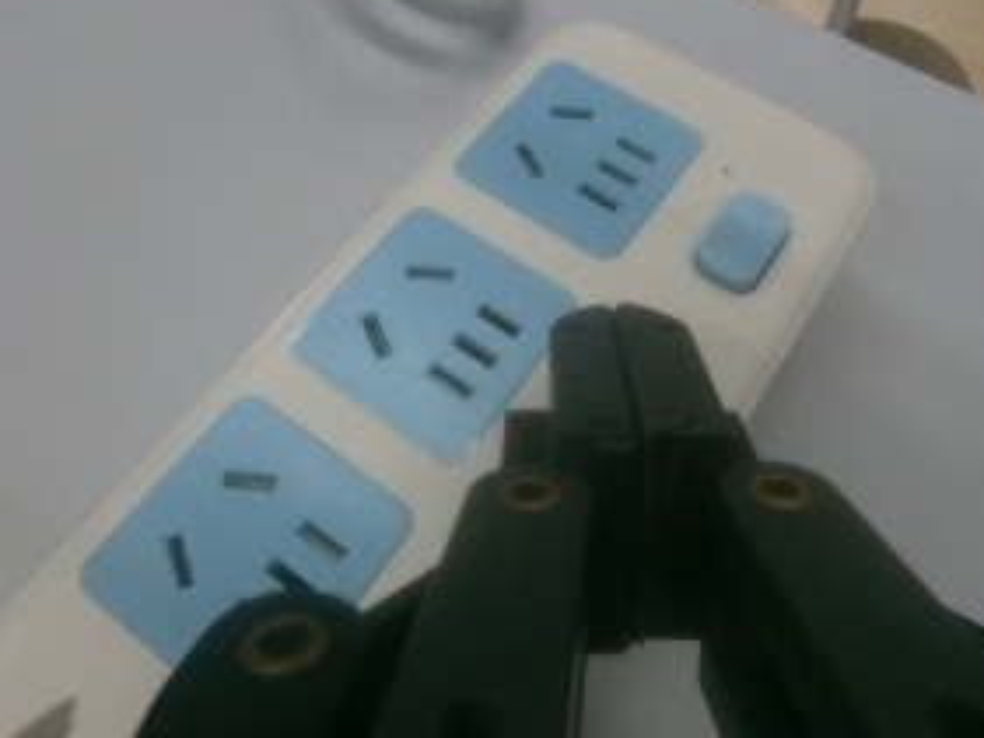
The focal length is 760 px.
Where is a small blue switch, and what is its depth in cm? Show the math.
Position in the image: (740, 246)
Endpoints: (715, 225), (771, 260)
Size in the image = sqrt((771 - 715)^2 + (260 - 225)^2) = 66 px
Real size: about 1.1 cm
Depth = focal length * real size / size in the image = 760 * 1.1 / 66 = 12.7 cm
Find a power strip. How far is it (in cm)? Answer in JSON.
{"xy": [625, 187], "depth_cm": 13.4}
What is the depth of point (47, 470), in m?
0.139
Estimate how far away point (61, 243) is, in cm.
16.1
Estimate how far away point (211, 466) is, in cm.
11.0
